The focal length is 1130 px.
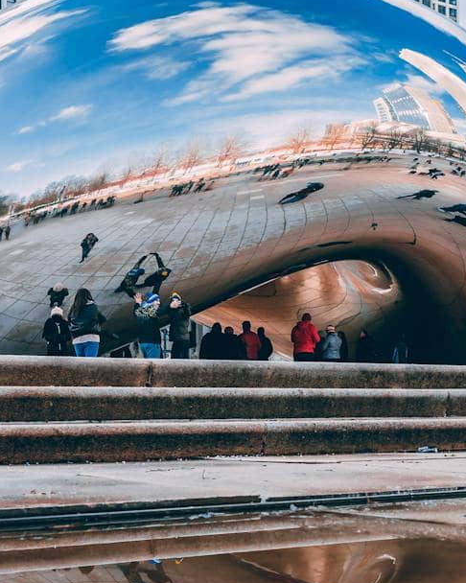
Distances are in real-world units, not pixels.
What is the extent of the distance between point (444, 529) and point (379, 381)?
6585 mm

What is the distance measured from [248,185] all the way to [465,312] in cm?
349

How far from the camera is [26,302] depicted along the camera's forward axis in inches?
447

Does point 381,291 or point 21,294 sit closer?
point 21,294

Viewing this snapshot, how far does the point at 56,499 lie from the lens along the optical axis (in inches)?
179

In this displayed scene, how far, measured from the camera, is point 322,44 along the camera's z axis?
11945 millimetres

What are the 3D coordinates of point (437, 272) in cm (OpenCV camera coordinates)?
(235, -21, 1304)

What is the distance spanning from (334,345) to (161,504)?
910 centimetres

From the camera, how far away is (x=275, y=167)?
11551 millimetres

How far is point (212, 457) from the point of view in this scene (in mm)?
7783

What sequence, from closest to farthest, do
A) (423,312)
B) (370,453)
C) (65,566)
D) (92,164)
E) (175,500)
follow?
(65,566) → (175,500) → (370,453) → (92,164) → (423,312)

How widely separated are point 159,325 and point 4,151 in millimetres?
2414

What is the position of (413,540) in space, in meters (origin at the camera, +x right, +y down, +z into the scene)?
(0.60, 0.82, 3.73)

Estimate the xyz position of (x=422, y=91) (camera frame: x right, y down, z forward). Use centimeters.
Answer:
(201, -212, 1215)

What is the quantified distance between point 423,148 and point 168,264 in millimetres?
2965

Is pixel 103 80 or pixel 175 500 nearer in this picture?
pixel 175 500

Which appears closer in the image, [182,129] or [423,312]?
[182,129]

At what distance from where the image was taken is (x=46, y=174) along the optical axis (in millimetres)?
11006

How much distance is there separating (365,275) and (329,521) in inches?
375

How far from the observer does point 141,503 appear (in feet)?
14.6

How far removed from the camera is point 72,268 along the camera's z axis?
446 inches

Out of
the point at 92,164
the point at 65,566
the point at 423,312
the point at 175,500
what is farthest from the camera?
the point at 423,312

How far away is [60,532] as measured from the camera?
3959mm
